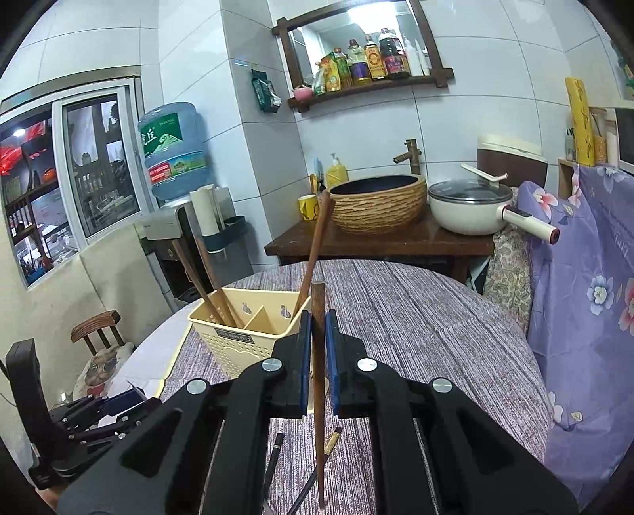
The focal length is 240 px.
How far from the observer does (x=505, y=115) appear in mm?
671

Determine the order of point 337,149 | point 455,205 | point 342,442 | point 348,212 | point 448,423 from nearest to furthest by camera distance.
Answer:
1. point 448,423
2. point 342,442
3. point 455,205
4. point 348,212
5. point 337,149

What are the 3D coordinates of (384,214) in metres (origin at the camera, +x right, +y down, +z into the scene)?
(0.204, -0.126, 0.714)

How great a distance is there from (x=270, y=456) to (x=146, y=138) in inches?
40.29

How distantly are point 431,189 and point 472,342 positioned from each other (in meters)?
0.53

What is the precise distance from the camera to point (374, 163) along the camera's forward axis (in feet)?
3.42

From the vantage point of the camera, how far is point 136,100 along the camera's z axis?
0.74 meters

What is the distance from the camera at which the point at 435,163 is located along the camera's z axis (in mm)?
924

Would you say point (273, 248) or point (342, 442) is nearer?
point (342, 442)

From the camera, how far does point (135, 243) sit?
0.86m

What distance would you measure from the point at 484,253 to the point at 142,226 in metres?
1.29

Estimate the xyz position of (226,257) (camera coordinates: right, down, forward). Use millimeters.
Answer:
(-367, 6, 935)

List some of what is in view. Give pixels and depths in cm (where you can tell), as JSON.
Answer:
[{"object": "near-upright wooden chopstick", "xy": [317, 396]}, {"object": "table", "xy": [435, 316], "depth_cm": 38.4}, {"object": "slotted holder", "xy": [245, 336], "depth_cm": 22.4}]

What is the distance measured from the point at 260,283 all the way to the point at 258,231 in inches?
15.77

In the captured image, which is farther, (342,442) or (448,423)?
(342,442)

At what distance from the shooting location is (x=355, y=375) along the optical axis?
77 millimetres

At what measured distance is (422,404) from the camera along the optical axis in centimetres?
6.3

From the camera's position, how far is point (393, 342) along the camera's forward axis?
35.7cm
